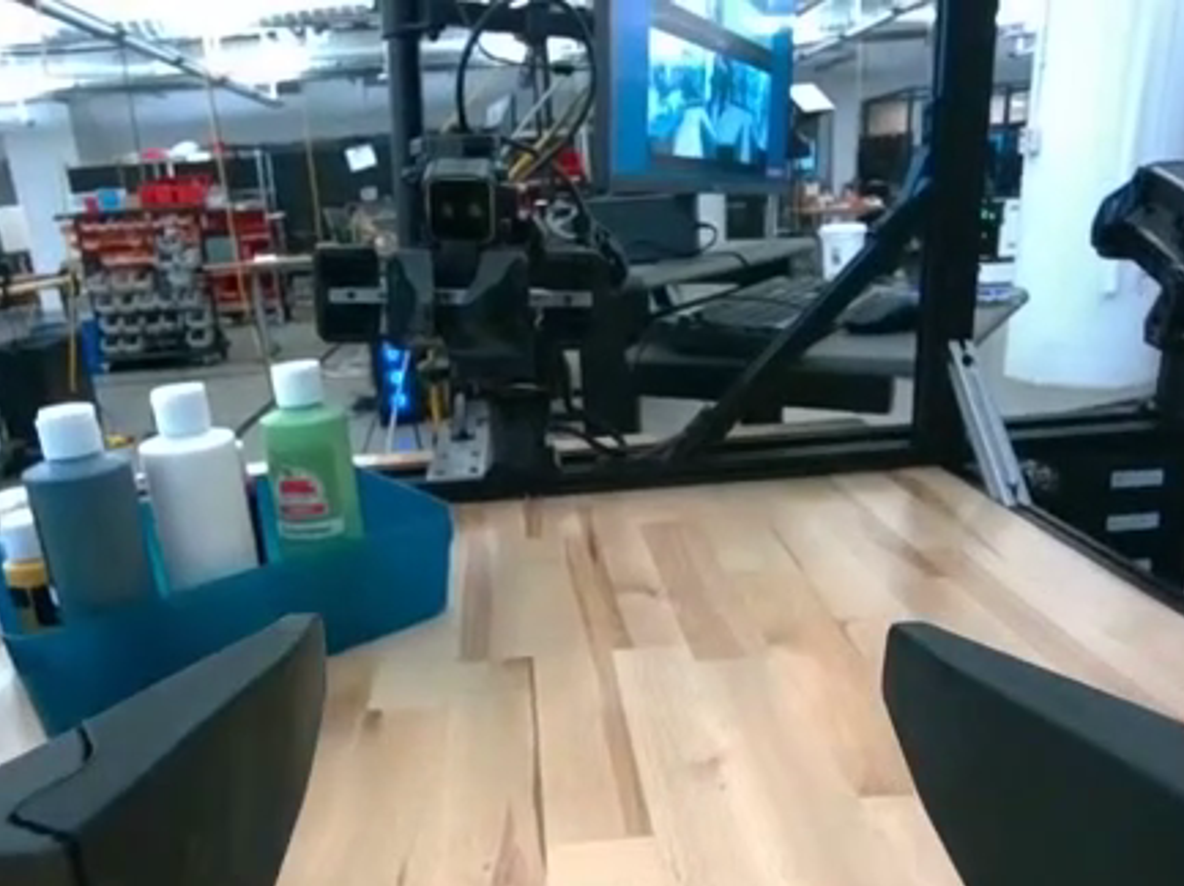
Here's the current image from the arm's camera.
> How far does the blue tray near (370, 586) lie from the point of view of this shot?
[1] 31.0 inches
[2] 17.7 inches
[2]
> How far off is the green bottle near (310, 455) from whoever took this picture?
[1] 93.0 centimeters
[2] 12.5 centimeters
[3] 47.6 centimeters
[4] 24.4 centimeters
[3]
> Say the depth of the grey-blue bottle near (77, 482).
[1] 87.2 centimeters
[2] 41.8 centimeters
[2]
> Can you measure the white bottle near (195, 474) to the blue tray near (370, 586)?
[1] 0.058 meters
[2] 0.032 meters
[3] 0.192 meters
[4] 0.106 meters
[4]
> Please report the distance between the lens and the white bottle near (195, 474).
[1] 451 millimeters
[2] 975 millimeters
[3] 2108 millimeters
[1]
